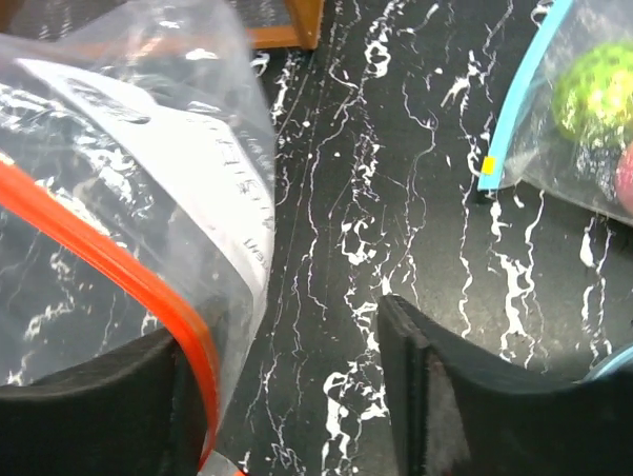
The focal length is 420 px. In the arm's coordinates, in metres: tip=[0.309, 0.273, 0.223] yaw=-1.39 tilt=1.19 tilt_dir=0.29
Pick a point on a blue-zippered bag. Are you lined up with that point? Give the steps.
Blue-zippered bag: at (593, 95)
Spot straight below the gripper: (378, 347)
Offset right in the picture ≈ 0.168 m
Offset up in the picture ≈ 0.161 m
Picture right, in the arm's axes = (cos(yaw), sin(yaw)) = (cos(-1.39), sin(-1.39)) = (0.180, -0.984)
Picture up, in the arm's axes = (-sin(yaw), cos(yaw)) = (0.984, 0.180)
Move = offset right × picture right + offset up × picture up = 0.168 × (0.180, -0.984) + 0.161 × (0.984, 0.180) = (0.189, -0.136) m
Target = tip + move = (0.309, 0.273) + (0.189, -0.136) = (0.498, 0.137) m
Distance to move = √(0.189² + (-0.136)²) = 0.233 m
Lined up (within 0.02 m)? 0.233 ≥ 0.02, so no
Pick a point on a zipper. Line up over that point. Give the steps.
Zipper: at (188, 337)
Spot straight below the gripper: (378, 347)
Offset right in the picture ≈ -0.013 m
Offset up in the picture ≈ -0.017 m, after correcting for the viewing angle (in raw pixels, the point is above the landing spot)
Picture right, in the arm's axes = (cos(yaw), sin(yaw)) = (cos(-1.39), sin(-1.39)) = (0.180, -0.984)
Picture up, in the arm's axes = (-sin(yaw), cos(yaw)) = (0.984, 0.180)
Move = offset right × picture right + offset up × picture up = -0.013 × (0.180, -0.984) + (-0.017) × (0.984, 0.180) = (-0.019, 0.010) m
Target = tip + move = (0.309, 0.273) + (-0.019, 0.010) = (0.290, 0.283) m
Distance to move = √((-0.019)² + 0.010²) = 0.021 m
Already lined up (within 0.02 m)? 0.021 ≥ 0.02, so no
